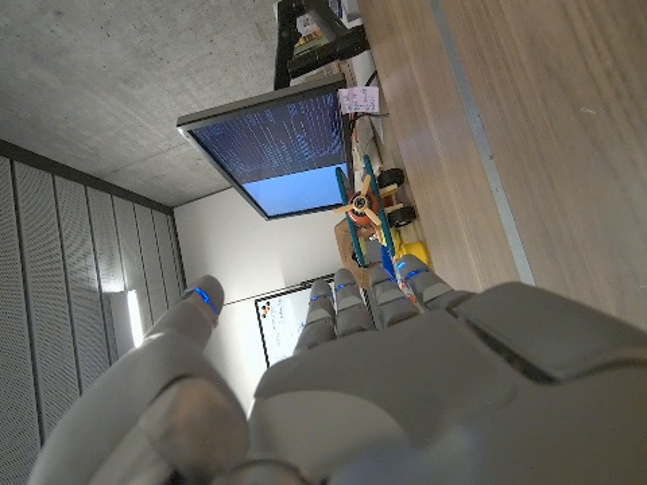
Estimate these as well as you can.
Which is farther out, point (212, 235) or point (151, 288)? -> point (212, 235)
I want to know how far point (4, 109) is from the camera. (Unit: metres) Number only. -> 1.12
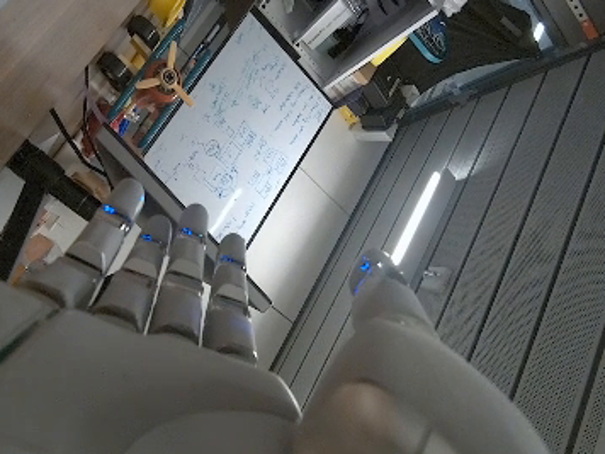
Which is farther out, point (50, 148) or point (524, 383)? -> point (524, 383)
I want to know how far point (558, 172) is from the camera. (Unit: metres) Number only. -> 1.95
